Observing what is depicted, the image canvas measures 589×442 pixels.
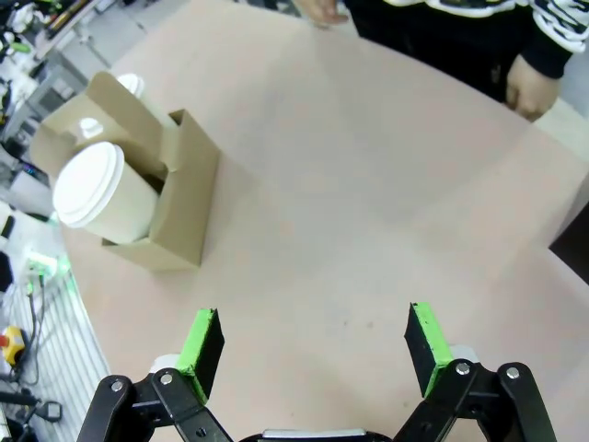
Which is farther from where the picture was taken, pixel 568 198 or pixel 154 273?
pixel 154 273

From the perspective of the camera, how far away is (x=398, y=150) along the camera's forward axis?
36.9 centimetres

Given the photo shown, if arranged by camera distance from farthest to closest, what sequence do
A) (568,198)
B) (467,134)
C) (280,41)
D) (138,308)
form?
(280,41), (138,308), (467,134), (568,198)

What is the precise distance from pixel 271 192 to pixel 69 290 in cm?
61.1

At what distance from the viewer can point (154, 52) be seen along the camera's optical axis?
26.99 inches

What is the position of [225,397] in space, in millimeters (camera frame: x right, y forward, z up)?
(-74, 321, -179)

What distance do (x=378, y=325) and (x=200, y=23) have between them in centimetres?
74.9

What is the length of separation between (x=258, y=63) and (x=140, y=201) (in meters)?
0.338

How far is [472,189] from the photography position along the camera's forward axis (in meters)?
0.322

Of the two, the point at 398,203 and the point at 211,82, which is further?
the point at 211,82

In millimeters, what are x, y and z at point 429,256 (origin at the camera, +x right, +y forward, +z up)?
(133, 312, -27)

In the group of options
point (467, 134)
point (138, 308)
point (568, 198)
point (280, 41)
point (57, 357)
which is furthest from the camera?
point (57, 357)

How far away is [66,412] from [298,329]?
0.638 metres

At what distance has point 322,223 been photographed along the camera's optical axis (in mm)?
364

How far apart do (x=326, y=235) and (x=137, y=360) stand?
0.932 ft

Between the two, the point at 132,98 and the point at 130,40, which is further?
the point at 130,40

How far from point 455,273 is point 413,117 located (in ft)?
0.649

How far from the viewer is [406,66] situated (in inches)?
16.36

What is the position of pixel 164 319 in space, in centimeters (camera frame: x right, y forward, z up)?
(-16.1, 38.2, -11.1)

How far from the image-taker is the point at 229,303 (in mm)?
363

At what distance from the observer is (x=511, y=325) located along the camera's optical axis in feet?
0.847

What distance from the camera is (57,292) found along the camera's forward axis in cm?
68.4

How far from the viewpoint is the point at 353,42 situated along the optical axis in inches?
18.45
